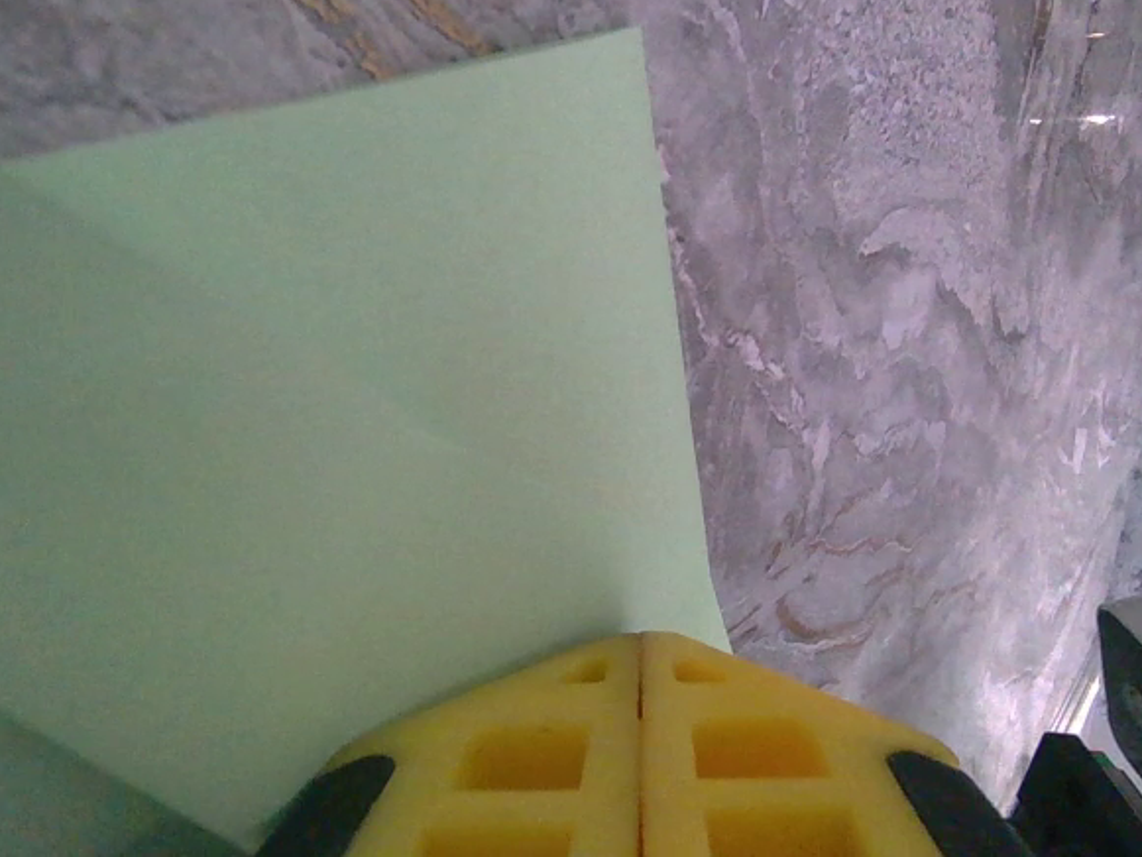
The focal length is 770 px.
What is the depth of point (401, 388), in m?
0.063
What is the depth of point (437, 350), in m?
0.065
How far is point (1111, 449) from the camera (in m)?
0.404
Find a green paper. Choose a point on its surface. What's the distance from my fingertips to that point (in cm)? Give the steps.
Where the fingertips would meet: at (633, 676), depth ~ 9.3 cm
Green paper: at (341, 435), depth ~ 6.0 cm
Forward = object depth - fingertip depth = 6.0 - 9.3 = -3.3 cm
Right of the fingertips ~ -2.3 cm
Down from the fingertips ~ -3.1 cm
Straight-line distance = sqrt(forward**2 + right**2 + down**2) = sqrt((-3.3)**2 + (-2.3)**2 + (-3.1)**2) = 5.1 cm
